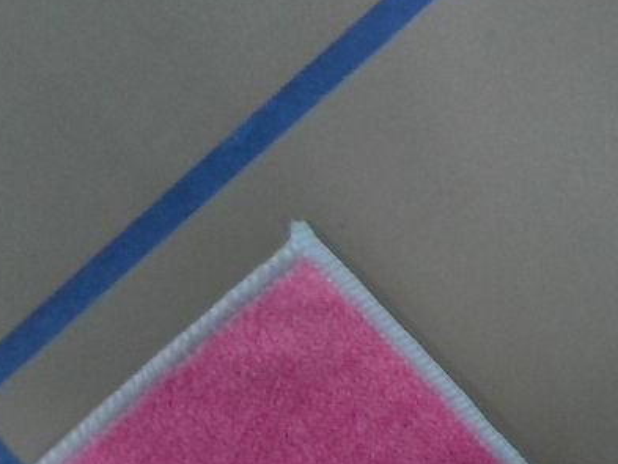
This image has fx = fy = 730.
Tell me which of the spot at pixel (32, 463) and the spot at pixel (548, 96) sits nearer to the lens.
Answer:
the spot at pixel (548, 96)
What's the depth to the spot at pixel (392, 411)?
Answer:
0.216 m
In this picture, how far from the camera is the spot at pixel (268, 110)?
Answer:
0.207 m
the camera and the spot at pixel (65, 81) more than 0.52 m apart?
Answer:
no
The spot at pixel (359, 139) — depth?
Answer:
0.205 m
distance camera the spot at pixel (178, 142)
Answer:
0.213 m
